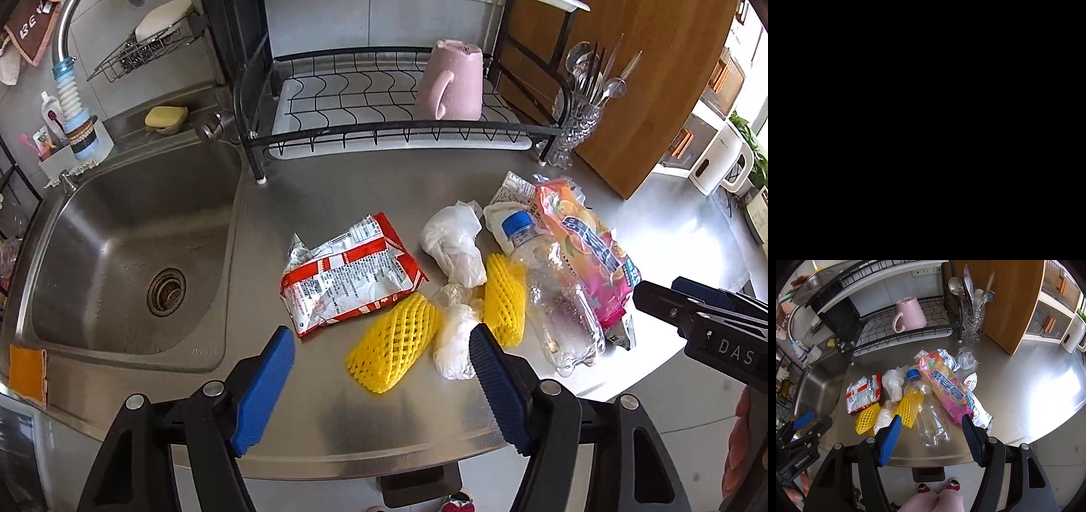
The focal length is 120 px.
> Find the distance between the pink wrapper at (947, 391) and the camera. Answer in centimetres.
21.2 cm
> Find the distance between the point at (922, 484) and the camera. Answer in centimetres.
78.0 cm
> Find the distance between the point at (870, 400) and the camera. Answer in centimetres.
27.9 cm
> Find the distance between the point at (914, 386) and the camera. Answer in centimetres.
24.7 cm
> Find the distance between the point at (984, 308) and the camera. Answer in centimetres.
24.4 cm
> Find the distance between the point at (907, 471) and the camera. Answer in centimetres.
85.2 cm
> Looking at this photo, what's the depth of the point at (985, 389)? Answer in centimetres.
27.2 cm
